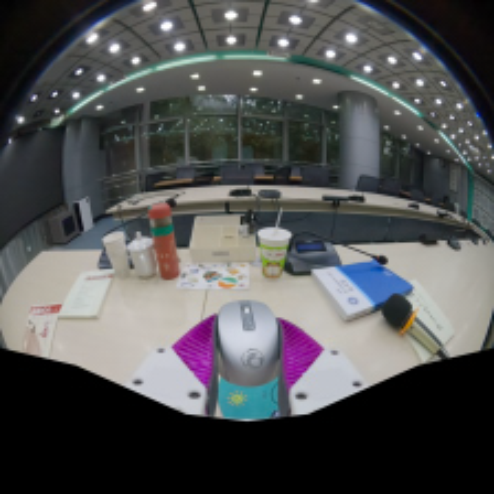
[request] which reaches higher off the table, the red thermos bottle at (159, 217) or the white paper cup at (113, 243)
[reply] Of the red thermos bottle at (159, 217) and the white paper cup at (113, 243), the red thermos bottle is taller.
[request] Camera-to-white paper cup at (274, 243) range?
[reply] Relative to the camera, the white paper cup at (274, 243) sits at a depth of 49.6 cm.
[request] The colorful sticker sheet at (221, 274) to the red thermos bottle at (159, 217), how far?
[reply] The direct distance between the colorful sticker sheet at (221, 274) and the red thermos bottle at (159, 217) works out to 24.9 cm.
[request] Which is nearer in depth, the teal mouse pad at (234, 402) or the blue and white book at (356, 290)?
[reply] Measured from the camera, the closer of the teal mouse pad at (234, 402) and the blue and white book at (356, 290) is the teal mouse pad.
